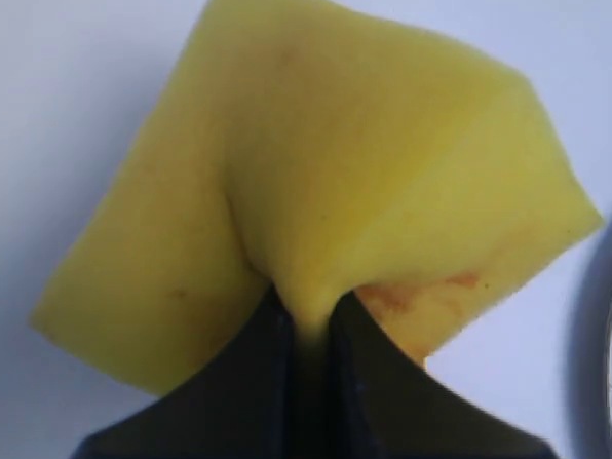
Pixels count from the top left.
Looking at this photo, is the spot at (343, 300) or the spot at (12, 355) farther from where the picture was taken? the spot at (12, 355)
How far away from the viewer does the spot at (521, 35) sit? about 9.5 in
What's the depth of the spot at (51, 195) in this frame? about 8.1 in
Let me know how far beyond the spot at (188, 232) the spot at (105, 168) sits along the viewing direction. about 3.1 in
